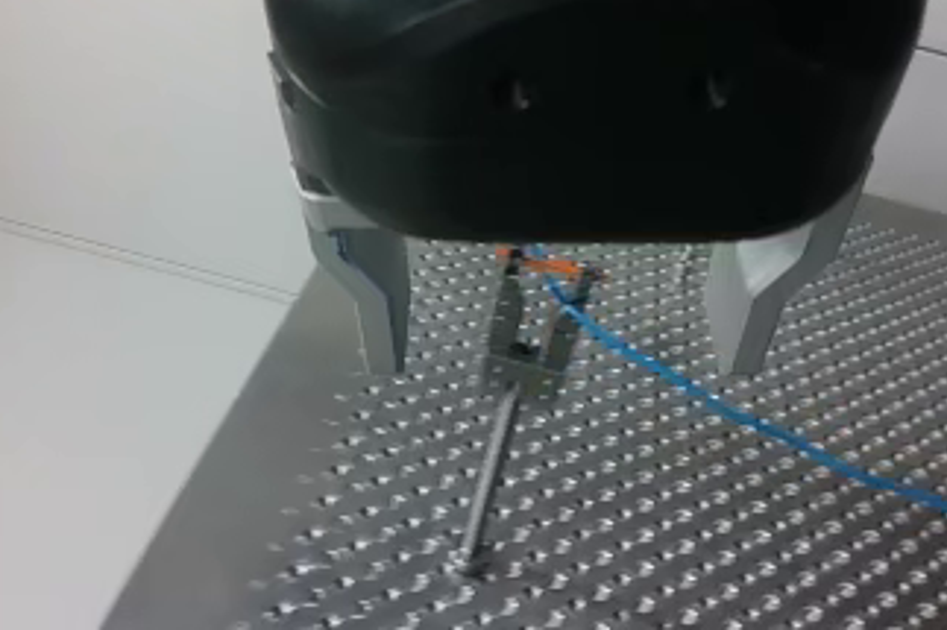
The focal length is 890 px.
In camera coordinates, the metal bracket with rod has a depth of 32.7 cm.
